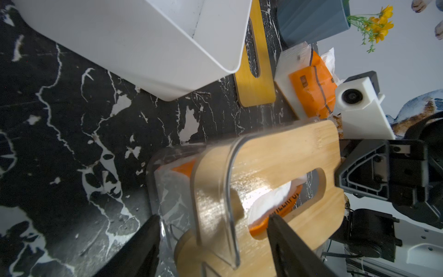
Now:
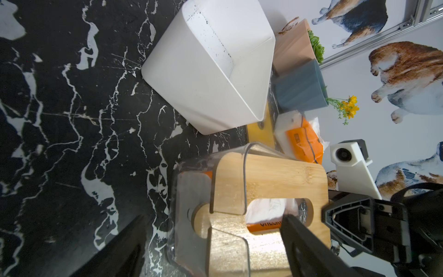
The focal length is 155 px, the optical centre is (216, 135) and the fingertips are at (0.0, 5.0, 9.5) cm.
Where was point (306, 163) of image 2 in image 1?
[314, 124]
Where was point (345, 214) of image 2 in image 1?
[358, 168]
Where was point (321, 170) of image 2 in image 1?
[332, 127]
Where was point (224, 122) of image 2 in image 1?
[183, 86]
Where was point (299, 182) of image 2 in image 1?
[307, 153]
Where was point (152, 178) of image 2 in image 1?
[92, 178]
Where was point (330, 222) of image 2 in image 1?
[344, 184]
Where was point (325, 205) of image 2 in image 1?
[337, 165]
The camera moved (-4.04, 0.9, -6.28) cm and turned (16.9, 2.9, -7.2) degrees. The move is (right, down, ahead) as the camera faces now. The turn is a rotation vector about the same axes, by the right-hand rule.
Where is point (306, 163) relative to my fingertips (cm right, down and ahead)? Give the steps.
Same point in image 1: (314, 124)
Lens distortion: small, but non-square pixels can throw off triangulation
Depth ≈ 20.4 cm
Right of the camera ≈ 11.8 cm
Down from the camera ≈ 3.5 cm
From the fingertips = (right, down, depth) − fingertips = (11.8, 3.5, 20.4) − (0.0, 5.0, 9.5) = (11.8, -1.5, 10.9) cm
Would closing now pinch that exact spot? no
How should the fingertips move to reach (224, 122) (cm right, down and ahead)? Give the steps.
Same point in image 1: (183, 86)
Lens distortion: small
With the camera's turn undone = (183, 86) rotated by (-16.9, -2.9, 7.2) degrees = (180, 129)
Shift in x = 180 − 224 = -44 px
Pixels from centre = 180 − 216 = -36 px
Depth = (focal length × move right − pixels from centre × move ahead) ÷ shift = (155 × (-4.04) − (-36) × (-6.28)) ÷ (-44) = (-626.2 − 226.08) ÷ (-44) = -852.28 ÷ (-44) = 19.4 cm
Right of the camera = (x − centre x) × depth ÷ focal length = (224 − 216) × 19.4 ÷ 155 = 1.0 cm
Down from the camera = (y − centre y) × depth ÷ focal length = (122 − 135) × 19.4 ÷ 155 = -1.6 cm
From the fingertips = (right, down, depth) − fingertips = (1.0, -1.6, 19.4) − (0.0, 5.0, 9.5) = (1.0, -6.6, 9.9) cm
Would closing now pinch that exact spot? no
